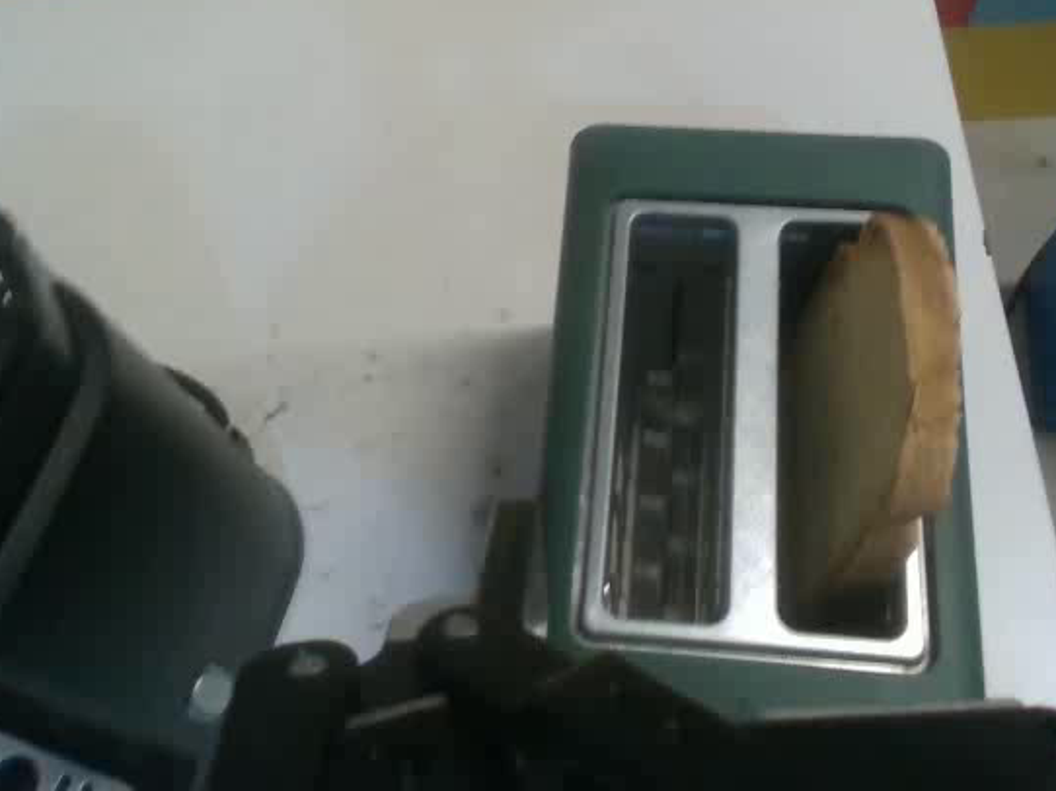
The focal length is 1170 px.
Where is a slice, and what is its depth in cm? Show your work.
Pixel: (891, 400)
Opposite edges: (872, 588), (879, 214)
Apparent span = sqrt((879 - 872)^2 + (588 - 214)^2) = 374 px
Physical span ≈ 10.6 cm
Distance = focal length * physical span / apparent span = 1170 * 10.6 / 374 = 33.2 cm
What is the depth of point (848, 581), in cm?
33.1
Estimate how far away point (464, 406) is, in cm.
52.2
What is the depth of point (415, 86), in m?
0.600
